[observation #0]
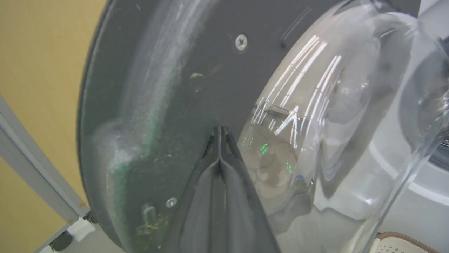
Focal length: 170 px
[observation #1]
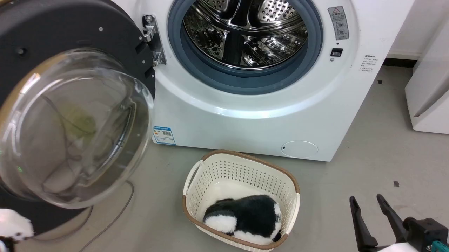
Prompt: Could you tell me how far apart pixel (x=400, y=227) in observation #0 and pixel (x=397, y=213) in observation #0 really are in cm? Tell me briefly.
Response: 3.5 cm

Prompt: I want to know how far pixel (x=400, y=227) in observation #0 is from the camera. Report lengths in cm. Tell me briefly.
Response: The depth is 41.4 cm.

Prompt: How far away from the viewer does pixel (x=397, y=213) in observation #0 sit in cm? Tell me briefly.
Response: Somewhere near 42.7 cm.

